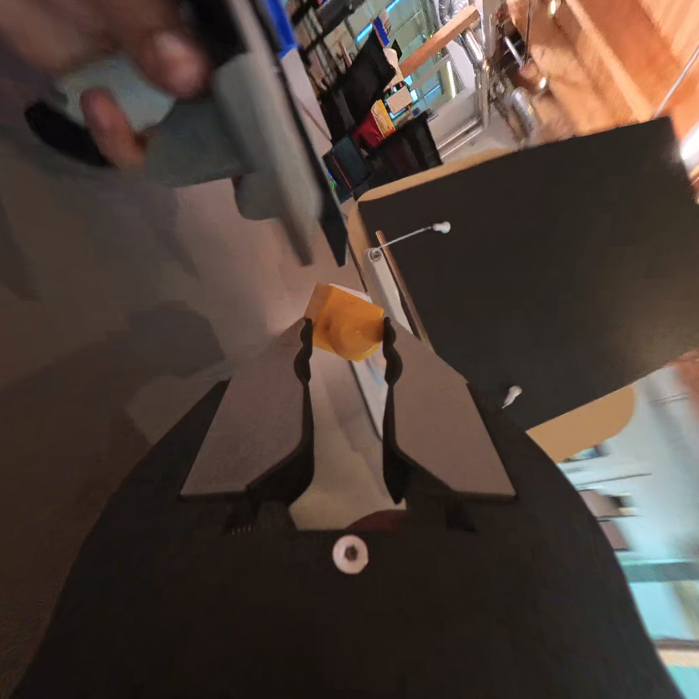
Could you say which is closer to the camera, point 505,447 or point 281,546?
point 281,546

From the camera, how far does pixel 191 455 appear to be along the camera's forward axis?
0.070 m

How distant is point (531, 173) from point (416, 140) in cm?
134.9

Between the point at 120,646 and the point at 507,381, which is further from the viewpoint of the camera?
the point at 507,381

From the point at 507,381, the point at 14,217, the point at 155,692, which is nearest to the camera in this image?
the point at 155,692

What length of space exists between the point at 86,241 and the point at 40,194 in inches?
1.02

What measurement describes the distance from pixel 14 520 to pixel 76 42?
0.186m

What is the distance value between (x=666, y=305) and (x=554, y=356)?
170mm

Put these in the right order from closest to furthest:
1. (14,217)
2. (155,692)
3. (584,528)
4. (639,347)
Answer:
(155,692)
(584,528)
(14,217)
(639,347)

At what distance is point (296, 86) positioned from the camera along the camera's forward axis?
66.5cm

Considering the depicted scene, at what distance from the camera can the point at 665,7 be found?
2.849 metres

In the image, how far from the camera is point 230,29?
0.090 m

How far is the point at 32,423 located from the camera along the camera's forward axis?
0.374ft

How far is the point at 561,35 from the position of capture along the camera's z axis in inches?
172.49

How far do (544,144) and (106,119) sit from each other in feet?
1.380

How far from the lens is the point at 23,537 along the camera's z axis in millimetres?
102

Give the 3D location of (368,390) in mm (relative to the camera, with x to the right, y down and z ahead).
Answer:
(24, 51, 383)

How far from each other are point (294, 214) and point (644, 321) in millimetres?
432

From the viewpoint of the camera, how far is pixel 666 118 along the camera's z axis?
393mm

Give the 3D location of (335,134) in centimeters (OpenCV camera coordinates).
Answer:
(-10.7, -165.3, 228.9)

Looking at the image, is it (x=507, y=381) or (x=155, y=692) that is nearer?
(x=155, y=692)

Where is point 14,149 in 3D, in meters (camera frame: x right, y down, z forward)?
(-0.162, -0.097, 0.144)

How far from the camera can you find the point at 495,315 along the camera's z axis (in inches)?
12.53
